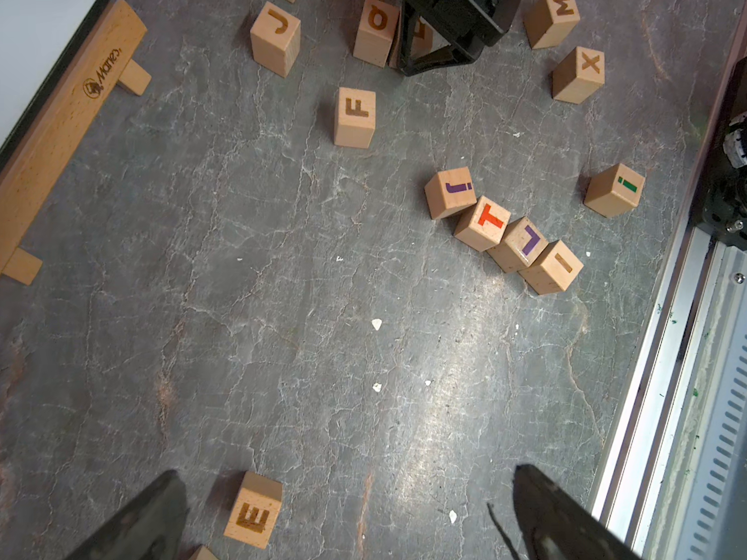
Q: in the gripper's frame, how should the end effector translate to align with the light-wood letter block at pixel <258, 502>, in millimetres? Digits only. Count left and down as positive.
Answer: (60, 128)
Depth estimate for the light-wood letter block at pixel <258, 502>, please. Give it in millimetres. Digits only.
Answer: 223
